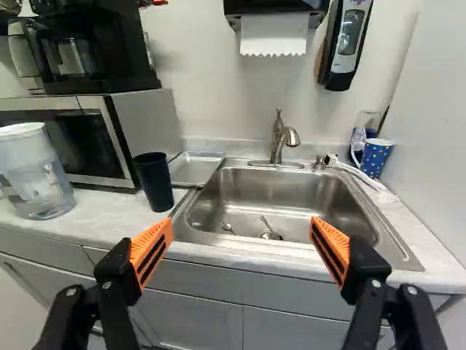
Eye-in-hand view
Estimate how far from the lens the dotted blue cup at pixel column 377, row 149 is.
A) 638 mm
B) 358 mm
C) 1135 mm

A)

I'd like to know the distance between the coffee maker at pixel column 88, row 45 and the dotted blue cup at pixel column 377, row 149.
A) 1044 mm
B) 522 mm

A)

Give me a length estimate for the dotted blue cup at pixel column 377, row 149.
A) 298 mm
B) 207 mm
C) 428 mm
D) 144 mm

D)

